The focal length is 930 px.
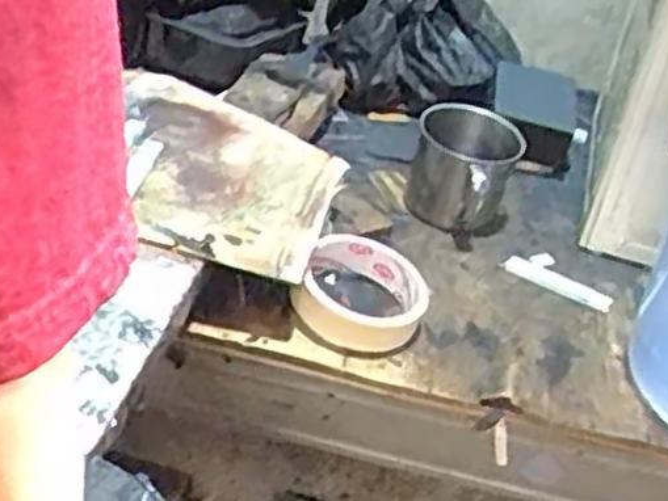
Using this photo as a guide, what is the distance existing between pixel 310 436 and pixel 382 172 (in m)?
0.245

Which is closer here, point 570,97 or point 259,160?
point 259,160

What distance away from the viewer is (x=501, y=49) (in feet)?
2.845

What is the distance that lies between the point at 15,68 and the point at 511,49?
701mm

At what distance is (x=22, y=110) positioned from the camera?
244 mm

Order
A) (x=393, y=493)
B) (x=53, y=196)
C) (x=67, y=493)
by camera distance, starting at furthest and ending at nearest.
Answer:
(x=393, y=493) > (x=67, y=493) > (x=53, y=196)

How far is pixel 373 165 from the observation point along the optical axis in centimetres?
79.2

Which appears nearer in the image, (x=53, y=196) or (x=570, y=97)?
(x=53, y=196)

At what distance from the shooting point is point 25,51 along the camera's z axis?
0.787 feet

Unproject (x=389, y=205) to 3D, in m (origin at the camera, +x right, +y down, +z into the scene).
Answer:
(0.045, -0.037, 0.759)

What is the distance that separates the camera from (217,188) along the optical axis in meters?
0.634

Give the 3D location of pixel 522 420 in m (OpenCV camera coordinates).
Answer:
(0.121, 0.108, 0.592)

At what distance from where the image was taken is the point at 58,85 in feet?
0.822

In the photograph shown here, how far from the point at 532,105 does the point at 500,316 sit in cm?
27.2

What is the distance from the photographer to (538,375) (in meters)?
0.615

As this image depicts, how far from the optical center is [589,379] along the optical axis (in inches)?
25.11

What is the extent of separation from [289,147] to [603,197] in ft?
0.854

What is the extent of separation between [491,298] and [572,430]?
12.9 cm

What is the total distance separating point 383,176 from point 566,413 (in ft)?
0.898

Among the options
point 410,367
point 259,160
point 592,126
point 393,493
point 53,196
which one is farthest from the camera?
point 393,493

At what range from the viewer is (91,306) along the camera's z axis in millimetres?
287

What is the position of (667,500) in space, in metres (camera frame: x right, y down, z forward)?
(0.224, 0.168, 0.624)

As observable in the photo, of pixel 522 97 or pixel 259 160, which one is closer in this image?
pixel 259 160
